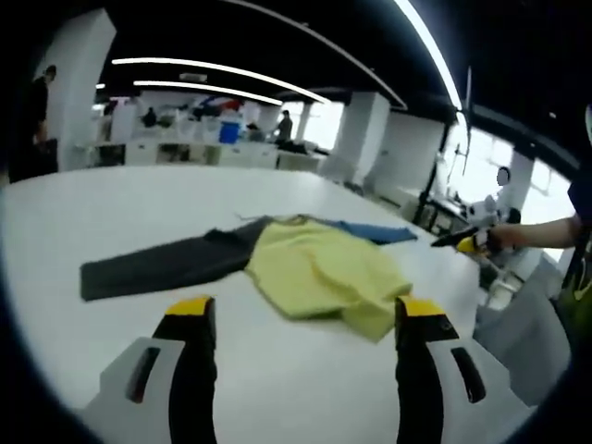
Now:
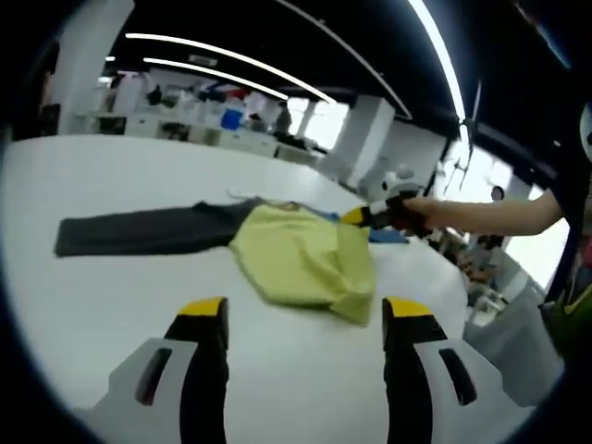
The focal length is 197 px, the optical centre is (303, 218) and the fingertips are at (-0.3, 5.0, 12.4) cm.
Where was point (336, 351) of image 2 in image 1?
[354, 361]
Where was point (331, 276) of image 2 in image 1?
[345, 287]
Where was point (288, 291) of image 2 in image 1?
[305, 308]
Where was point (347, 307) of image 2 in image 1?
[363, 319]
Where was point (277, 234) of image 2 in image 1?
[289, 251]
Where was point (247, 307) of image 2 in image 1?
[268, 327]
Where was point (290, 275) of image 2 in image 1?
[306, 291]
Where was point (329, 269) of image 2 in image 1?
[342, 280]
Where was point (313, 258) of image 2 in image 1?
[325, 271]
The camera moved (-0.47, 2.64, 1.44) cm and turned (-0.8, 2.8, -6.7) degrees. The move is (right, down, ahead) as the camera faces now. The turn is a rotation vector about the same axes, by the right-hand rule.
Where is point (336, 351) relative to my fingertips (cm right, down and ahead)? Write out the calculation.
Same point in image 1: (354, 361)
Lens distortion: too large to triangulate
Depth: about 18.4 cm
Right of the camera: about 3.7 cm
Down from the camera: about 15.3 cm
Offset = (right, down, depth) - fingertips = (3.7, 15.3, 18.4) - (-0.3, 5.0, 12.4) = (4.0, 10.3, 6.0) cm
Would closing now pinch that exact spot? no
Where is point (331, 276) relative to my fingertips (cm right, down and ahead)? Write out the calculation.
Same point in image 1: (345, 287)
Lens distortion: too large to triangulate
Depth: about 27.1 cm
Right of the camera: about 4.0 cm
Down from the camera: about 8.3 cm
Offset = (right, down, depth) - fingertips = (4.0, 8.3, 27.1) - (-0.3, 5.0, 12.4) = (4.3, 3.3, 14.7) cm
Would closing now pinch that exact spot? no
